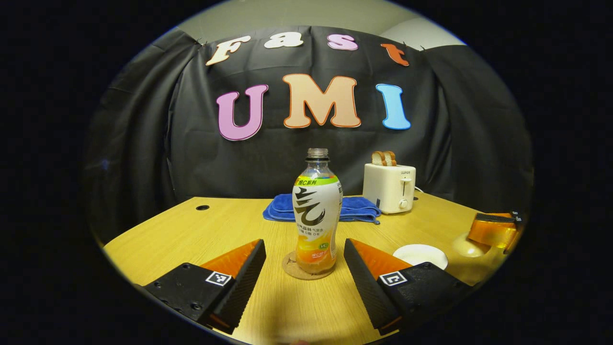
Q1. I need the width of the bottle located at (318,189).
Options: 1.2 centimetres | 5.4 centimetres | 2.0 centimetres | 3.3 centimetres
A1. 5.4 centimetres

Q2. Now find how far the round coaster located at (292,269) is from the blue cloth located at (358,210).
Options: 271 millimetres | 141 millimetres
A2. 271 millimetres

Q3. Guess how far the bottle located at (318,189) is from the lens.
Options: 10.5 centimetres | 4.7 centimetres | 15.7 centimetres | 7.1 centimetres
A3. 15.7 centimetres

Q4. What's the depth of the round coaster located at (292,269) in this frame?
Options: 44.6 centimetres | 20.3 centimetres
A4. 20.3 centimetres

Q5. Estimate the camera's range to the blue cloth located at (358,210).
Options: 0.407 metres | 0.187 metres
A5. 0.407 metres

